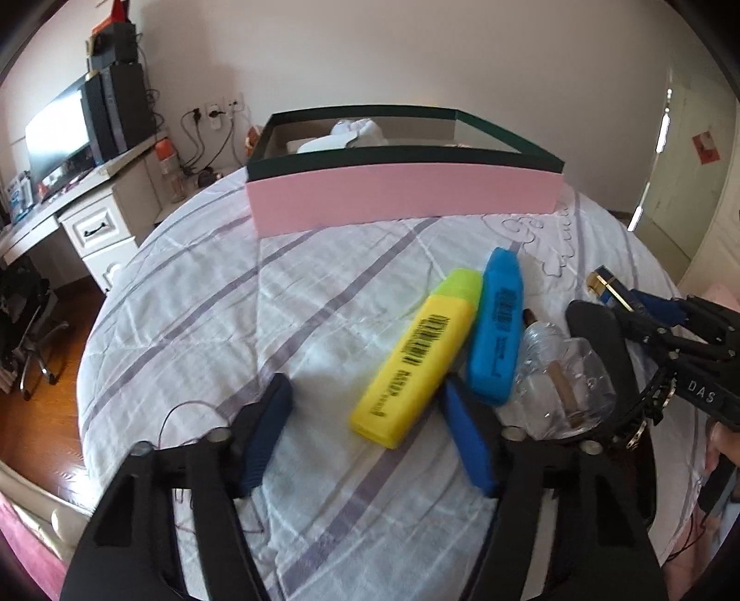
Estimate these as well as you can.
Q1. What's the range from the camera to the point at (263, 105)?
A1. 943 millimeters

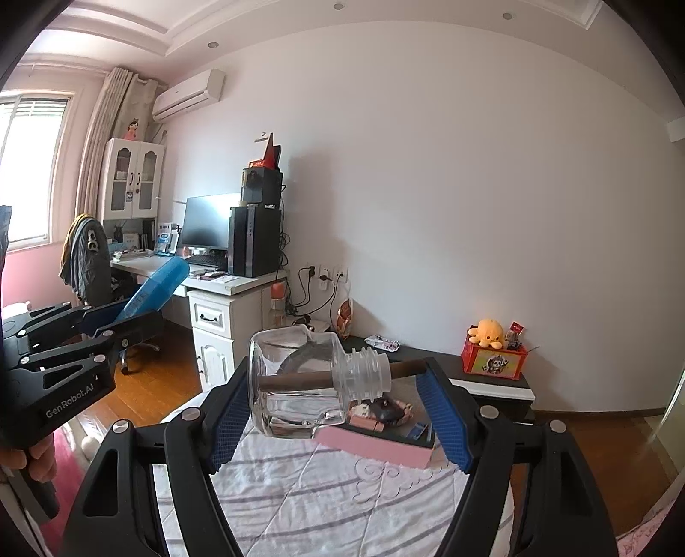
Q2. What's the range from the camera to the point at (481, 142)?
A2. 1111 millimeters

